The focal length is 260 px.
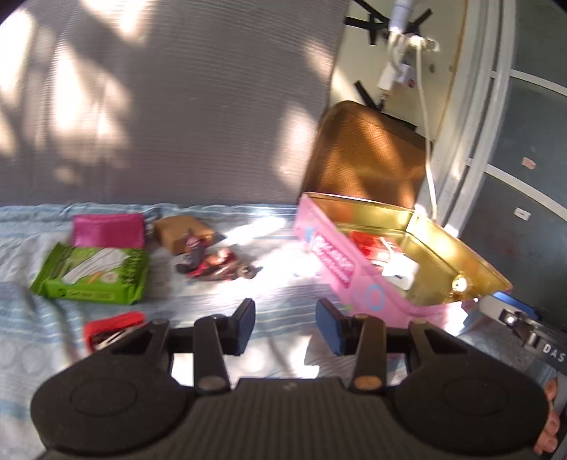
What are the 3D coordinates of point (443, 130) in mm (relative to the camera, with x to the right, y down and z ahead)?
(408, -299, 569)

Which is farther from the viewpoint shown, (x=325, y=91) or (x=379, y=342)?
(x=325, y=91)

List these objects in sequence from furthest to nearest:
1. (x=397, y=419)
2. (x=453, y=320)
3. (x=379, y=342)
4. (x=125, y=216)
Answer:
(x=125, y=216)
(x=453, y=320)
(x=379, y=342)
(x=397, y=419)

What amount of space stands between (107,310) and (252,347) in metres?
0.145

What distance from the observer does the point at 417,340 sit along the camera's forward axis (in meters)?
0.078

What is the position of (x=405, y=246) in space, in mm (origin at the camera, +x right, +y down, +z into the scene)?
(249, 7, 532)

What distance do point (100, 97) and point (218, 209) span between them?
268 millimetres

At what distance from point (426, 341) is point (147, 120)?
0.404 metres

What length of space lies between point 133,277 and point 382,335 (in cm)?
22.7

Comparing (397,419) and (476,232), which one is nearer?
(397,419)

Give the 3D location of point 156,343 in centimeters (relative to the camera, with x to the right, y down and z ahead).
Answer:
(-4.3, 3.2, 7.4)

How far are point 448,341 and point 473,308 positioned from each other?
259 mm

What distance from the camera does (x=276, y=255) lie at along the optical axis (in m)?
0.378

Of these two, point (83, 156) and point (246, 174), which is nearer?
point (83, 156)

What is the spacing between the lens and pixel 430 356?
67mm

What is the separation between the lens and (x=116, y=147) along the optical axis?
31.0 centimetres

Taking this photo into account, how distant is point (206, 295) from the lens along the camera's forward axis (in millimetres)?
266

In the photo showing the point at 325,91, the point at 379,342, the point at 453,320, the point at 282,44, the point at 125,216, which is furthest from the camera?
the point at 325,91

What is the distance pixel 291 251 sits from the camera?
40.0 cm

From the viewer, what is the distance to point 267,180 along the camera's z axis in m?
0.452

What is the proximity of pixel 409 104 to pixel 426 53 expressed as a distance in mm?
152

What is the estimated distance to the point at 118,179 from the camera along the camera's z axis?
1.103 ft

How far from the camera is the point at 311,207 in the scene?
405 mm
